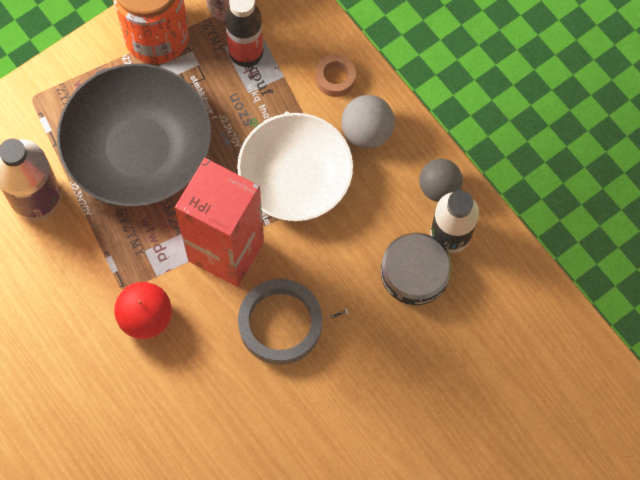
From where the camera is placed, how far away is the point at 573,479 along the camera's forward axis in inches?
67.65

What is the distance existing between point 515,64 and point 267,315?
1.20 metres

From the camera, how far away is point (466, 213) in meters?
1.70

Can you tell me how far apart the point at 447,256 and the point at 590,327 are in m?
0.20

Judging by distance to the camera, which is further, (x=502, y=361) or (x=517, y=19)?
(x=517, y=19)

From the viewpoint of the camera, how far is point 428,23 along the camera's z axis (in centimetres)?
282.9

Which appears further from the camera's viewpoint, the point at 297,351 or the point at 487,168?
the point at 487,168

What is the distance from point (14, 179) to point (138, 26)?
0.24 m

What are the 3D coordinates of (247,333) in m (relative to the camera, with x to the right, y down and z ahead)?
(-0.087, 0.112, 1.743)

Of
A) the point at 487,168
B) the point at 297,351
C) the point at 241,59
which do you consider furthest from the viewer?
the point at 487,168

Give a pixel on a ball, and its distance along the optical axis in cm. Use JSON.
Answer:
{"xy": [440, 179], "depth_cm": 177.6}

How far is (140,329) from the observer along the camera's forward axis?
1.72 metres

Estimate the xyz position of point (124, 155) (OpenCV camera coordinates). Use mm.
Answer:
(-246, -106, 1832)

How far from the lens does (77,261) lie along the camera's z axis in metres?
1.79

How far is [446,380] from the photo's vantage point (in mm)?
1753

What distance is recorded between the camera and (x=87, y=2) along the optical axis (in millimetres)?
2834

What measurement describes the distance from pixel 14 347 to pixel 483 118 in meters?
1.27

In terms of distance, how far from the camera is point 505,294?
1.79 meters
